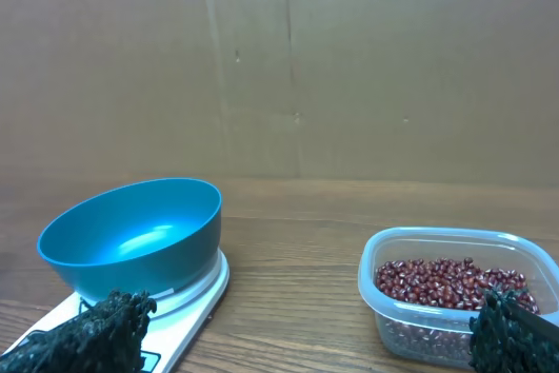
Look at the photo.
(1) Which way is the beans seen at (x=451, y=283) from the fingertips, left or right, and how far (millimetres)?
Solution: 118 mm right, more or less.
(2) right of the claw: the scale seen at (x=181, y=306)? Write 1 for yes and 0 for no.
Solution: 0
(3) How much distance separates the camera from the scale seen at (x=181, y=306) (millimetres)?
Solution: I'd say 324 mm.
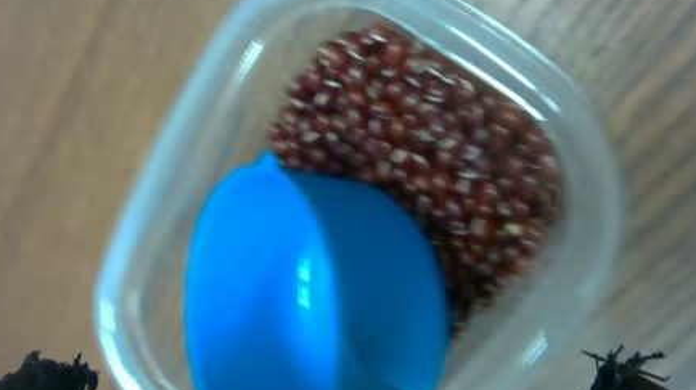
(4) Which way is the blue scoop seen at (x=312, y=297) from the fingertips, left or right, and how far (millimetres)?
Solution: 9 mm left, more or less.
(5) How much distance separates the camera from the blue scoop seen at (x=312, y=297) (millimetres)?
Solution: I'd say 184 mm.
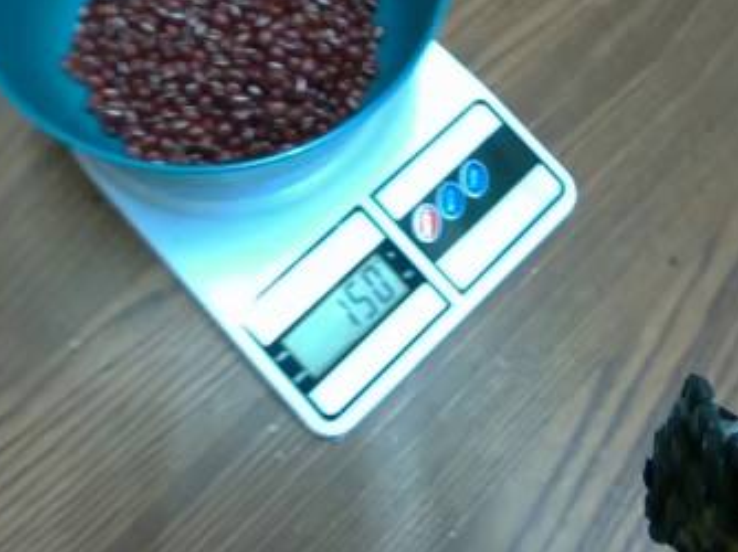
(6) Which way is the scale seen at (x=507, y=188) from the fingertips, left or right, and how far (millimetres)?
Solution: 76 mm right, more or less.
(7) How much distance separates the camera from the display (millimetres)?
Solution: I'd say 290 mm.
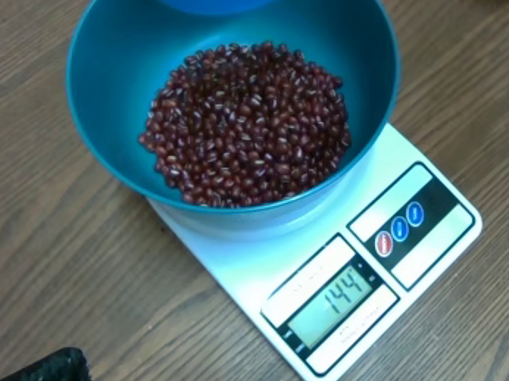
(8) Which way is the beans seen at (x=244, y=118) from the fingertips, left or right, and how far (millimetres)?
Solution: 48 mm left, more or less.
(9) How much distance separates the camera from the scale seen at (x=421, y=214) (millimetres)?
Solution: I'd say 308 mm.
